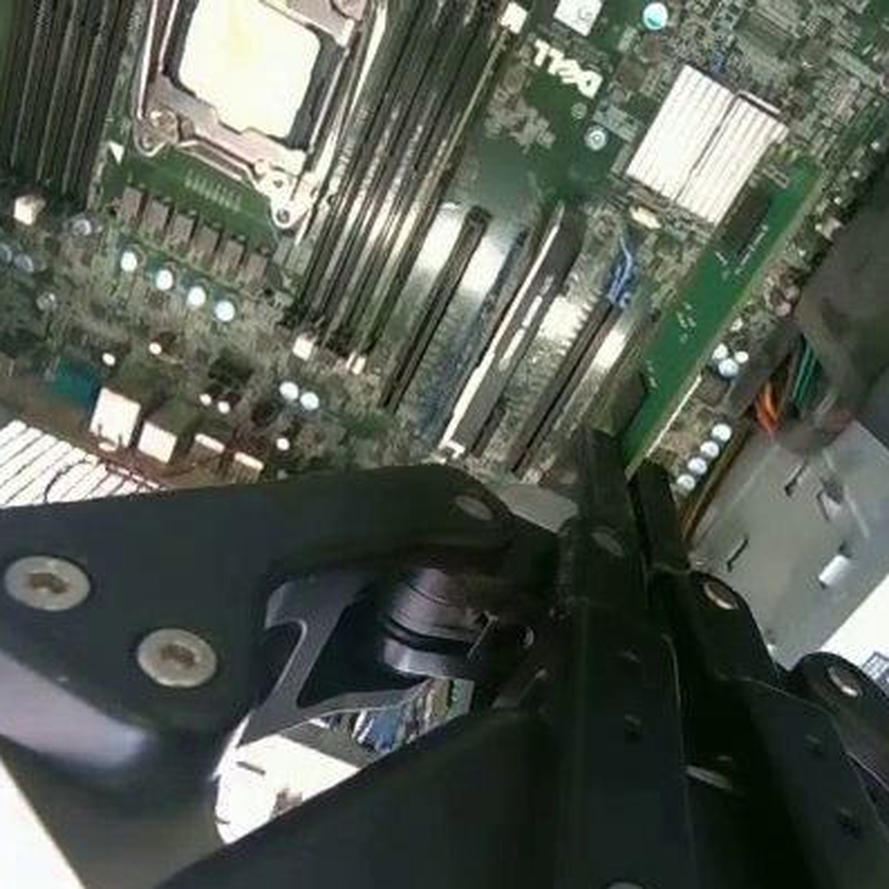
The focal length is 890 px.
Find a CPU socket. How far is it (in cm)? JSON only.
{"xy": [247, 79], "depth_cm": 31.4}
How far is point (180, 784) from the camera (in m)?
0.072
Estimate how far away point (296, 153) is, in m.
0.327
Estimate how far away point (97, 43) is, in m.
0.317
